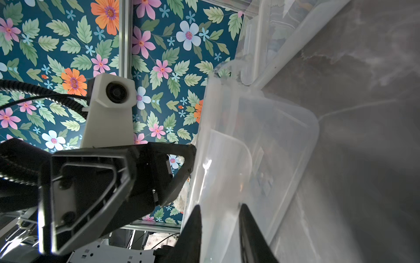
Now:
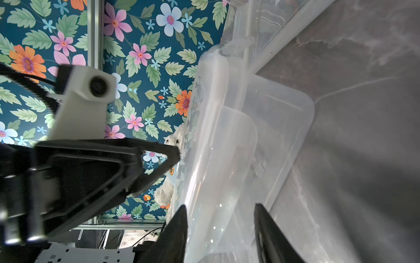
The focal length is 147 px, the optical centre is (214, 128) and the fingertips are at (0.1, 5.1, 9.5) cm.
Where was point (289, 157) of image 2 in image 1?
[293, 178]
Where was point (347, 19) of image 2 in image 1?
[348, 33]
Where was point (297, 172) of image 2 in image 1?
[301, 196]
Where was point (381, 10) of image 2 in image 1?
[382, 25]
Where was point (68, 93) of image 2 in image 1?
[91, 102]
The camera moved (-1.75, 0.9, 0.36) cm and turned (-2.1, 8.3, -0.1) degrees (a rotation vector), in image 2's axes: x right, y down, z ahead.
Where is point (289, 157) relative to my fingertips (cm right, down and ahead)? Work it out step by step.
In image 1: (293, 178)
Lens distortion: small
Corrected for the turn = (293, 178) rotated by (2.1, -8.3, 0.1) degrees = (267, 169)
Disparity in x = 267 - 289 = -22 px
Pixels from centre = 267 - 214 = 53 px
Depth = (focal length * move right - pixels from centre * move ahead) / disparity = (147 * (-1.75) - 53 * 0.36) / (-22) = (-257.25 - 19.08) / (-22) = -276.33 / (-22) = 12.6 cm
Right of the camera: about 6.4 cm
Down from the camera: about 2.3 cm
Offset = (right, down, depth) - fingertips = (6.4, 2.3, 12.6) - (0.1, 5.1, 9.5) = (6.3, -2.8, 3.1) cm
Between the fingers? no
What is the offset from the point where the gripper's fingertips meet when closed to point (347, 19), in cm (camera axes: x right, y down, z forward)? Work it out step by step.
In image 1: (348, 33)
Lens distortion: small
Corrected for the turn = (348, 33) rotated by (2.1, -8.3, 0.1) degrees = (316, 36)
Disparity in x = 316 - 347 = -31 px
Pixels from centre = 316 - 214 = 102 px
Depth = (focal length * move right - pixels from centre * move ahead) / disparity = (147 * (-1.75) - 102 * 0.36) / (-31) = (-257.25 - 36.72) / (-31) = -293.97 / (-31) = 9.5 cm
Right of the camera: about 8.5 cm
Down from the camera: about -6.6 cm
Offset = (right, down, depth) - fingertips = (8.5, -6.6, 9.5) - (0.1, 5.1, 9.5) = (8.4, -11.7, 0.0) cm
Between the fingers? no
